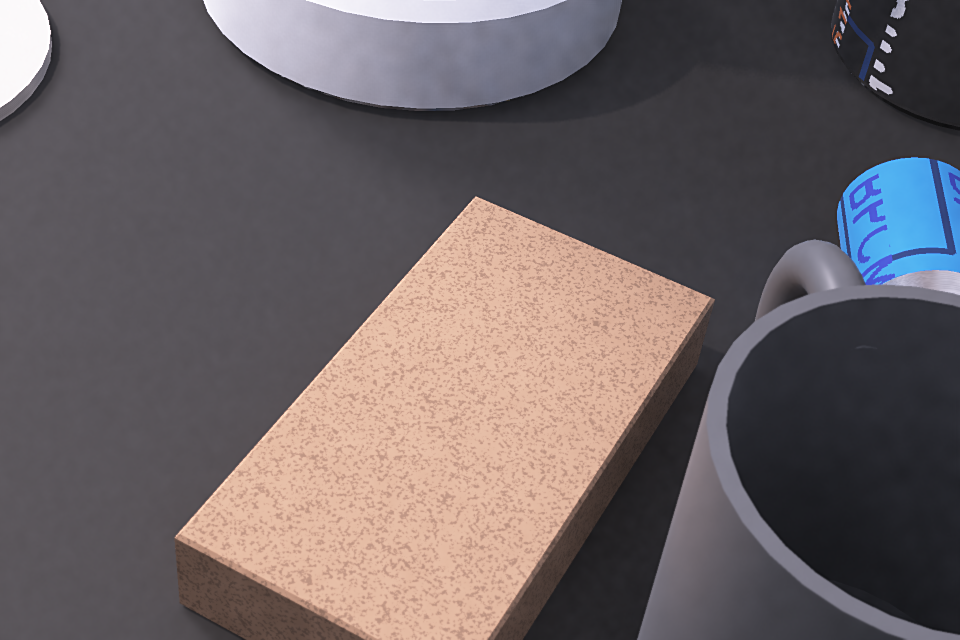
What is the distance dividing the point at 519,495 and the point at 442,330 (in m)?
0.046

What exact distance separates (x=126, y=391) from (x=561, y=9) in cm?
15.3

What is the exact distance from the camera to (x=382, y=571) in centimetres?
28.6

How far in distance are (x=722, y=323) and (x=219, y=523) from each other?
139 millimetres

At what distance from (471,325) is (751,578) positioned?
0.387 ft

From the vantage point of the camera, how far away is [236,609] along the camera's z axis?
0.962ft

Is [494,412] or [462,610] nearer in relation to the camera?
[462,610]

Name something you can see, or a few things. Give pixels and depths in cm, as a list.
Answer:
- box (449, 446): 30.8 cm

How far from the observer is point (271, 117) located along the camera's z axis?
41.1 centimetres

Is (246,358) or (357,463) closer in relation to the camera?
(357,463)

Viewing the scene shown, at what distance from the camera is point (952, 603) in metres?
0.301

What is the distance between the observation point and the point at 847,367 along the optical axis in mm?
273

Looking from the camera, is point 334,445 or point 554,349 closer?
point 334,445

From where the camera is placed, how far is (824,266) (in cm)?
28.1

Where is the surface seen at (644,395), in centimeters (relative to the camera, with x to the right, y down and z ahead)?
(3.4, 1.6, 32.2)

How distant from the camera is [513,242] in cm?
35.1

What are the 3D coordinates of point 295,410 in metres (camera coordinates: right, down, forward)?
(-0.037, 0.018, 0.311)

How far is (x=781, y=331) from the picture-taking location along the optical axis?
0.256m
